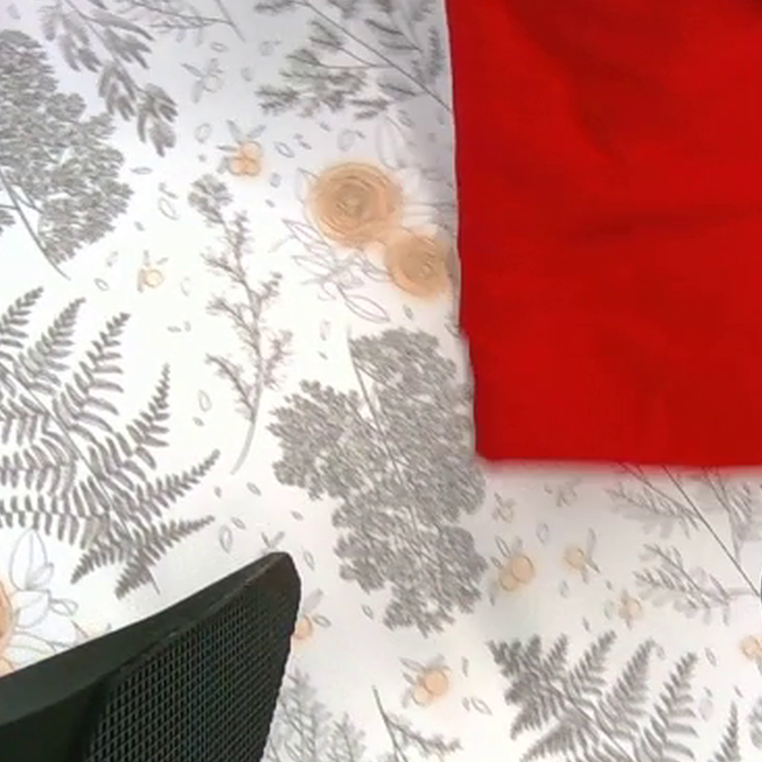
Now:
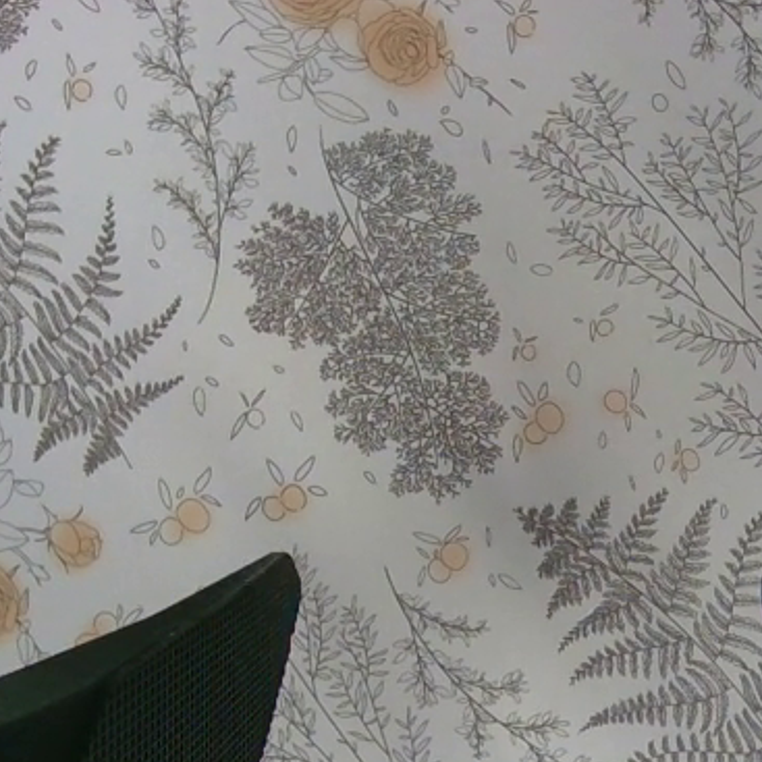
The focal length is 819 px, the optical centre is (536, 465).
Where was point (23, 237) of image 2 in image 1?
[87, 392]
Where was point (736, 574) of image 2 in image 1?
[669, 705]
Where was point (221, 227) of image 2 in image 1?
[259, 396]
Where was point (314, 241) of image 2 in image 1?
[336, 413]
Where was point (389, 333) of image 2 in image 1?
[393, 491]
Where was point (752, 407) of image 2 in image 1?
[685, 567]
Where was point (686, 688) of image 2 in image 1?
out of view
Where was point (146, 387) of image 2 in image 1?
[180, 524]
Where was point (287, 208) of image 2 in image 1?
[315, 385]
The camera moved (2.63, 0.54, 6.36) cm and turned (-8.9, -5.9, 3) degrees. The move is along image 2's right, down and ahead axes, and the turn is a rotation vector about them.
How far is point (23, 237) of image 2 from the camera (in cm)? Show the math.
Match in image 1: (87, 392)
Lens distortion: small
Without the rotation = (87, 392) rotated by (8.9, 5.9, -3) degrees = (176, 289)
Disparity in x = 176 - 23 = 153 px
Pixels from centre = 176 - 536 = -360 px
Depth = (focal length × move right - pixels from centre × move ahead) / disparity = (819 × 2.63 - (-360) × 6.36) / 153 = (2153.97 - (-2289.6)) / 153 = 4443.57 / 153 = 29.0 cm
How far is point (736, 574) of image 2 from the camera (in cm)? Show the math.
Match in image 1: (669, 705)
Lens distortion: small
Without the rotation = (669, 705) rotated by (8.9, 5.9, -3) degrees = (761, 566)
Disparity in x = 761 - 736 = 25 px
Pixels from centre = 761 - 536 = 225 px
Depth = (focal length × move right - pixels from centre × move ahead) / disparity = (819 × 2.63 - 225 × 6.36) / 25 = (2153.97 - 1431) / 25 = 722.97 / 25 = 28.9 cm
